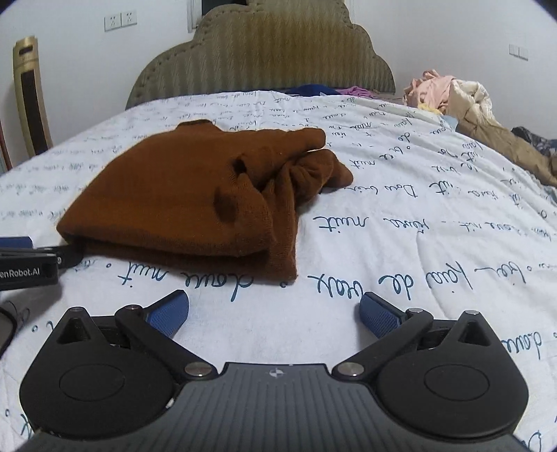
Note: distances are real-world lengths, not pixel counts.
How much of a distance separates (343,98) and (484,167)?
0.51 metres

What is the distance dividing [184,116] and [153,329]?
571 millimetres

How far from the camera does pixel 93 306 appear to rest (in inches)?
5.20

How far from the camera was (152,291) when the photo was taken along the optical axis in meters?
0.15

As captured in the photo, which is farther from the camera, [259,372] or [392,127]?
[392,127]

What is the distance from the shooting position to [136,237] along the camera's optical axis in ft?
0.51

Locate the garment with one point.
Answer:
[181, 201]

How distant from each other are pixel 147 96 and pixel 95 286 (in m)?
1.27

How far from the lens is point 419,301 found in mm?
139

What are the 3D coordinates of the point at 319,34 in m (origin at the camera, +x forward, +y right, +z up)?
(1.308, 0.284, 1.316)

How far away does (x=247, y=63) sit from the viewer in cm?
122.0

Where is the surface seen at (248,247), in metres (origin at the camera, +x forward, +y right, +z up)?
(0.142, -0.015, -0.007)

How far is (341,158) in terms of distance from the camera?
319mm

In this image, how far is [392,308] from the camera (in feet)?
0.33

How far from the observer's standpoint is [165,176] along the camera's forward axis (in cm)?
20.4

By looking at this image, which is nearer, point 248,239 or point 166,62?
point 248,239

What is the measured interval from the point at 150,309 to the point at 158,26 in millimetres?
1470

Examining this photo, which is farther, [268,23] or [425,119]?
[268,23]
